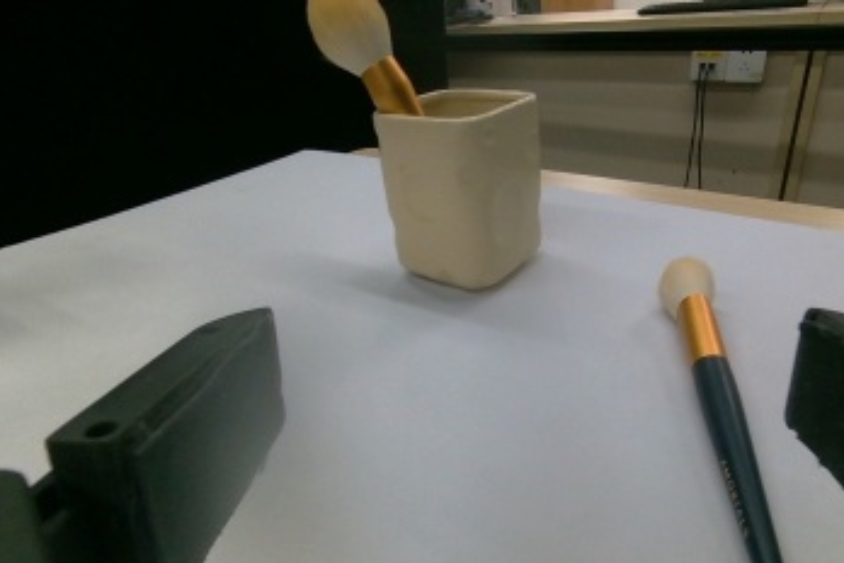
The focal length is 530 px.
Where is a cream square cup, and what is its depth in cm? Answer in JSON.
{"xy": [459, 154], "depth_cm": 28.5}
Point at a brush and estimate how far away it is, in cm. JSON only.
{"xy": [350, 27], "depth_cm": 28.2}
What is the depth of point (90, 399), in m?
0.271
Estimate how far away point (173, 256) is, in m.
0.423
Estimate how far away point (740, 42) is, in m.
0.978
